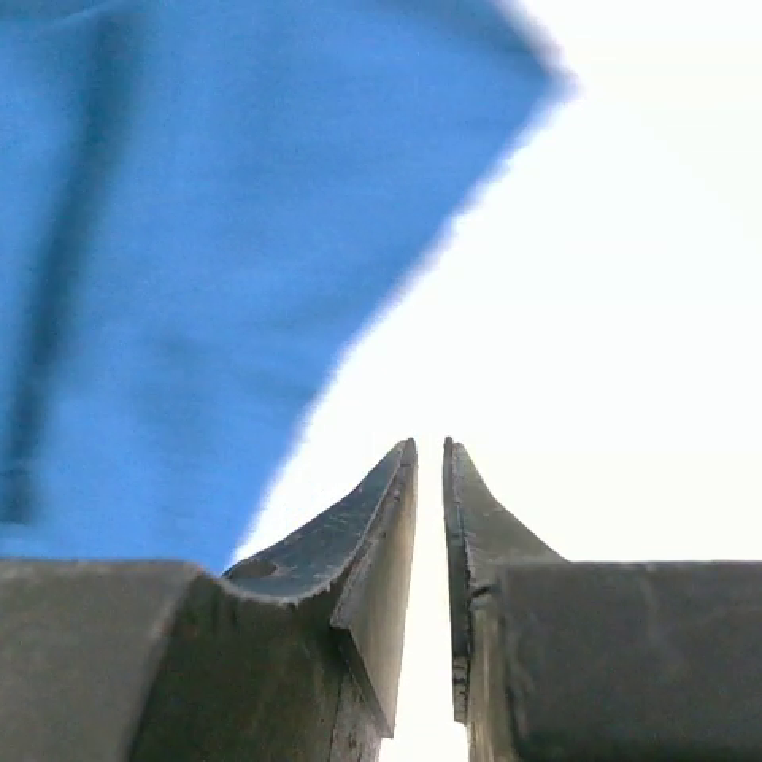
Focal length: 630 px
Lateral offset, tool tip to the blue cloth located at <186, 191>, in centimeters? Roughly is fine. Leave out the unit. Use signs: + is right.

-7

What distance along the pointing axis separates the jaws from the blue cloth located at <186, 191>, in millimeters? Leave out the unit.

78

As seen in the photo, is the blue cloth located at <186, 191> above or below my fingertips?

above

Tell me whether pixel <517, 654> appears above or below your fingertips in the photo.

below

